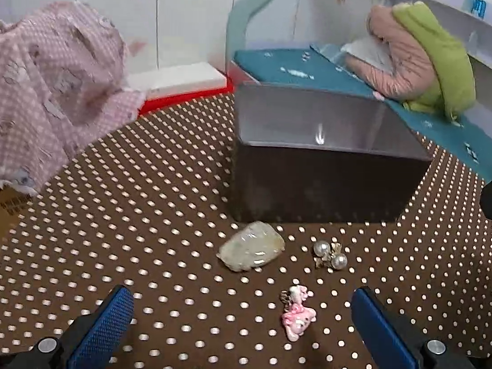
Suppose a hand passes sideways just in front of the lens, blocking the pearl earrings later than the pale stone pendant. From which side, right or left, did it enter? left
Working right-to-left across the frame, which of the pale stone pendant and the pearl earrings gets handled last, the pale stone pendant or the pearl earrings? the pale stone pendant
If fog creeps into the image from the bottom edge, which of the pink charm or the pearl earrings is swallowed first? the pink charm
For a loop over y counting down from height-1 in top-left-origin pixel coordinates, which is reached first, the pale stone pendant or the pink charm? the pink charm
